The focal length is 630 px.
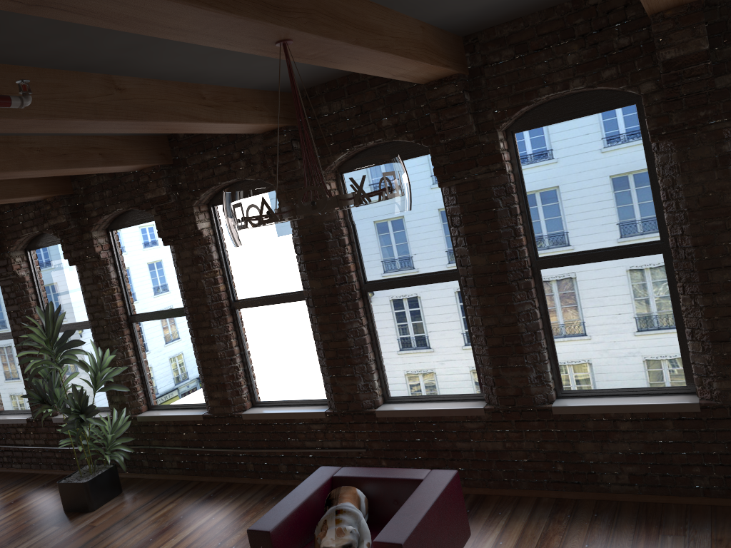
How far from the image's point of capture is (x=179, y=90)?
402 cm

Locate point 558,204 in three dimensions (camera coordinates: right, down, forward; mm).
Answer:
(1378, -288, 4513)

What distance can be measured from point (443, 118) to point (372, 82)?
72 cm

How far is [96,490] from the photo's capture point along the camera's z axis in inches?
245

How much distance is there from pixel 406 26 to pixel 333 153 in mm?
1635

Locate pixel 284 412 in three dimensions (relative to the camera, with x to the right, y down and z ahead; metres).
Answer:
(-0.74, 1.53, 5.75)

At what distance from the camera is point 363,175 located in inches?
94.0

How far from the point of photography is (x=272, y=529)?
12.4 ft

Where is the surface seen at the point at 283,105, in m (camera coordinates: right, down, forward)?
(-0.65, -1.09, 4.98)

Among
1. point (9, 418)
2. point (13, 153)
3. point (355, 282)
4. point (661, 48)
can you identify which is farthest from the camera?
point (9, 418)

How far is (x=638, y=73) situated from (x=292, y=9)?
2412 mm

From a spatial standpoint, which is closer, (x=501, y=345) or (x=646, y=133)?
(x=646, y=133)

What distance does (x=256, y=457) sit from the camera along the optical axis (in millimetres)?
5997

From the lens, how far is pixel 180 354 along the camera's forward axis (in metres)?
6.52

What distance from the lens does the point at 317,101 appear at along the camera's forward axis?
16.6ft

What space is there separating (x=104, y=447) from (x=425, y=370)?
404 cm

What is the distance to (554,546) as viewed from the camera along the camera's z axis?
13.2 ft

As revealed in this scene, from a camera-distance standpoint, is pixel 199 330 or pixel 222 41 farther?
pixel 199 330

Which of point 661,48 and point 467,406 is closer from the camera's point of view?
point 661,48

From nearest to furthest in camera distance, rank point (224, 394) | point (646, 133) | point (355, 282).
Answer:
1. point (646, 133)
2. point (355, 282)
3. point (224, 394)

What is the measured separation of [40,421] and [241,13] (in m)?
6.97

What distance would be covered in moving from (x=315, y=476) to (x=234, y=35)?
3.13m

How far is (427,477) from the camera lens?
4.05 meters
